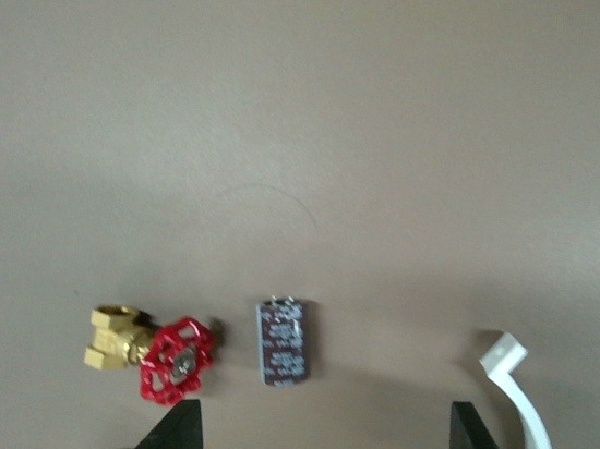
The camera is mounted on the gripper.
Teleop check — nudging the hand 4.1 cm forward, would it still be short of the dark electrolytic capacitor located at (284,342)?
yep
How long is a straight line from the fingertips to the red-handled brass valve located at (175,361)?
11.0 cm
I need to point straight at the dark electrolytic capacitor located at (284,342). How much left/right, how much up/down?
left 2.8 cm, up 1.2 cm
